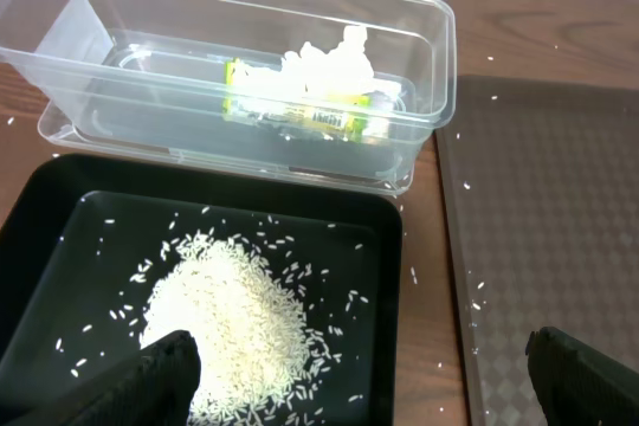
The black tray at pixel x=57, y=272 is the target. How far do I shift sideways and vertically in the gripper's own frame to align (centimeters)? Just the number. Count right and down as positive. -22.7, 9.3
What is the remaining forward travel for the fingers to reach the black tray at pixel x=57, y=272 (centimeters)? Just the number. 16.5
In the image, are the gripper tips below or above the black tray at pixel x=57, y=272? below
